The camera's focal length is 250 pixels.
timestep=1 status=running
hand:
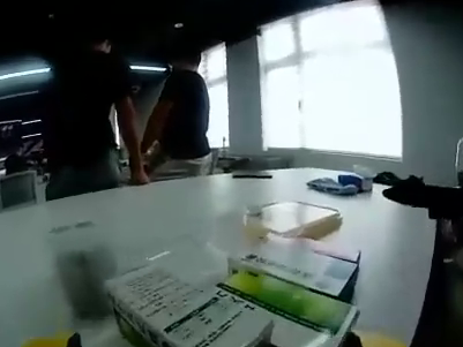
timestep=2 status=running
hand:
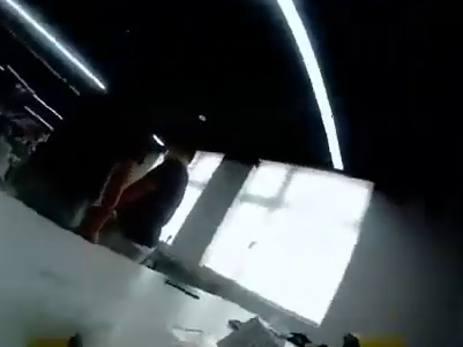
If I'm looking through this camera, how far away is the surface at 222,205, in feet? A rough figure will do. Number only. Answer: 12
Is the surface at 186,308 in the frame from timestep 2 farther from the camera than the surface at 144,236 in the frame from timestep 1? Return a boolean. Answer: True
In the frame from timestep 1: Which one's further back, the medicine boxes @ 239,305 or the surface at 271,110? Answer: surface at 271,110
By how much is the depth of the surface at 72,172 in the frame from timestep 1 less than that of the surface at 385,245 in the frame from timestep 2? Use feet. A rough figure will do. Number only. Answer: 4
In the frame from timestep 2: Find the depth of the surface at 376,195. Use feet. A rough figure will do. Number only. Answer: 8
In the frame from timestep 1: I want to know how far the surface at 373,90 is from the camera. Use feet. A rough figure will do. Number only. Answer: 7
